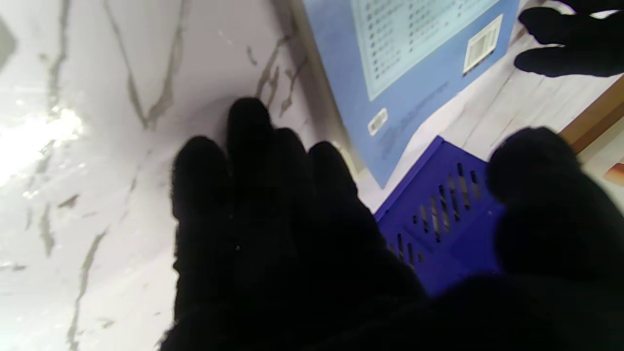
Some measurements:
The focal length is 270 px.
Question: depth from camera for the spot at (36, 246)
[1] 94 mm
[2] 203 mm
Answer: [1] 94 mm

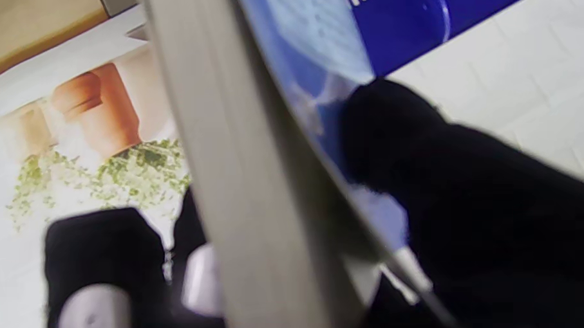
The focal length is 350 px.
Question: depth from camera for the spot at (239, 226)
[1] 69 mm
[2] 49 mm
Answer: [1] 69 mm

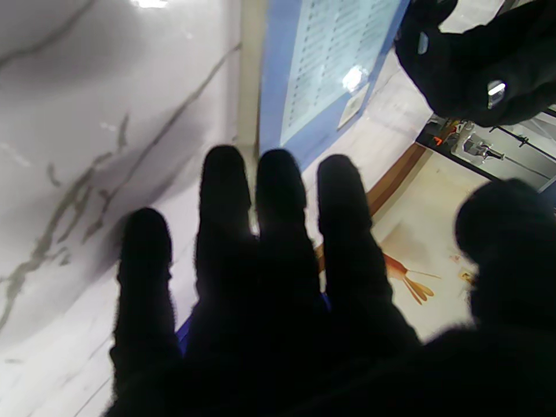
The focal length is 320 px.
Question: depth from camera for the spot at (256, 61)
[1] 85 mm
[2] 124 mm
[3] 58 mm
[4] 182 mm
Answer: [2] 124 mm

